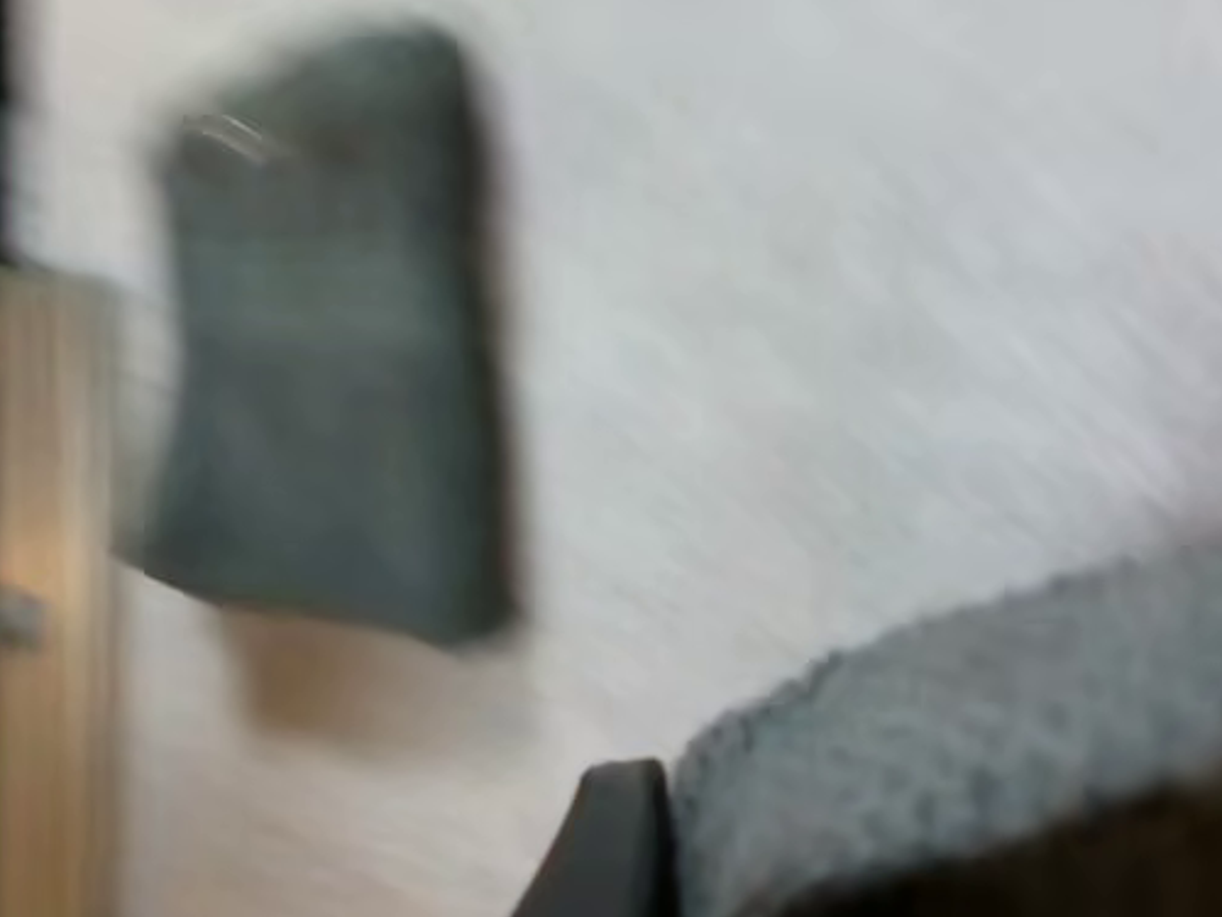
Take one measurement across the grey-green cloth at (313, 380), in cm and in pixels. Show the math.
Physical span ~ 13.9 cm
Opposite edges: (294, 63), (327, 614)
Span in pixels = sqrt((327 - 294)**2 + (614 - 63)**2) = 552 px
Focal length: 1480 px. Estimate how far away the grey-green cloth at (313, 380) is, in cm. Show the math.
Distance from the camera = focal length * physical span / span in pixels = 1480 * 13.9 / 552 = 37.3 cm
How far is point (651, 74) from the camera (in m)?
0.32
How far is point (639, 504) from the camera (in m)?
0.34
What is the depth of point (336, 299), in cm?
36.7
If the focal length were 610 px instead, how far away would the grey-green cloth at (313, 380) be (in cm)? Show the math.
Distance from the camera = focal length * physical span / span in pixels = 610 * 13.9 / 552 = 15.4 cm
